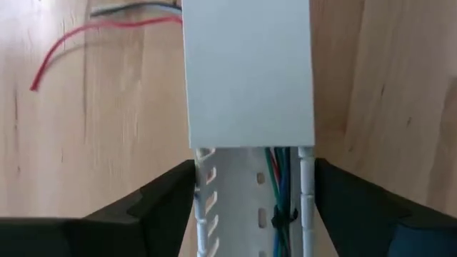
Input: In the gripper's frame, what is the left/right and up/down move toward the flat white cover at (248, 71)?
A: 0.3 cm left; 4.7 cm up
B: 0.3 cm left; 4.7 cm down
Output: A
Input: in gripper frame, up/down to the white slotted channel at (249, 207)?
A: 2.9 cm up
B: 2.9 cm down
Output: B
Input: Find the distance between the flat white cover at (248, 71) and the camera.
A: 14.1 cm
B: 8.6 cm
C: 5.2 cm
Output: B
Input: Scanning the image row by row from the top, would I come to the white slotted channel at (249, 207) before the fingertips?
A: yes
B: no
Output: B
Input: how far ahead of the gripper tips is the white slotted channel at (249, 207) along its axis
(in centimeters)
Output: 1.0 cm.
